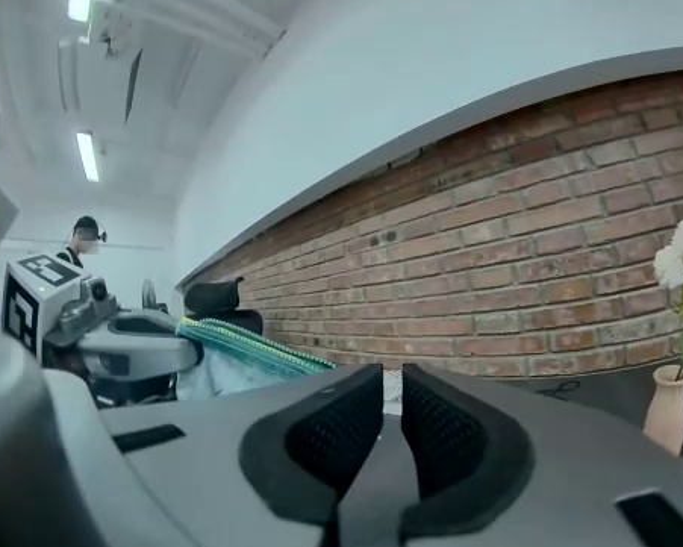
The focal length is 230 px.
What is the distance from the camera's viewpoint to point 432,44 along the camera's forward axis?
1.390 ft

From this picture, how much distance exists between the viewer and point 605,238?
28.9cm

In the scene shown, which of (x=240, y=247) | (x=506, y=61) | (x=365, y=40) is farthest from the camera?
(x=240, y=247)

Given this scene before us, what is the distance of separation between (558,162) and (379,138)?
477 mm

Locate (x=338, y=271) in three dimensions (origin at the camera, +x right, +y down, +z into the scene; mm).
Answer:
(-13, -6, 902)

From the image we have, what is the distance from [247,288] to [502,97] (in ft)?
5.449

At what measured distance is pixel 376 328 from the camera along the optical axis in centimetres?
77.3

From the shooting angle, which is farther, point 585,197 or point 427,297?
point 427,297

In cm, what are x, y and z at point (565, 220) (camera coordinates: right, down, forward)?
(49.8, -11.3, 35.2)

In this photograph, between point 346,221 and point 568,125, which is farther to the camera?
point 346,221

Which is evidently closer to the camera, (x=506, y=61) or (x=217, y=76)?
(x=506, y=61)

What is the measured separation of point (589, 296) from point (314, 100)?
112.8cm

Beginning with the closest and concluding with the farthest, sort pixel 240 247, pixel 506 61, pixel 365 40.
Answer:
pixel 506 61 < pixel 365 40 < pixel 240 247

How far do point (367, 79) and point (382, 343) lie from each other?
34.71 inches

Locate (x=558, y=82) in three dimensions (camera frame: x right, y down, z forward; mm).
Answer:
(442, -415, 252)

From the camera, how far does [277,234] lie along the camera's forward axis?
4.130 ft

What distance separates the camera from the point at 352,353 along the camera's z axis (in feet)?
2.835

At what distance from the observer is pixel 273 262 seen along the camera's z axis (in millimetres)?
1298

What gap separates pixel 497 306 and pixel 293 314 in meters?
0.922

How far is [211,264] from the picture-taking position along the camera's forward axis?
216.2cm

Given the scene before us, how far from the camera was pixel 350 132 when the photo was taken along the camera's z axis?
25.71 inches

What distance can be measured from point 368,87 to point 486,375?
0.927m

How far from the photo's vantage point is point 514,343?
17.89 inches
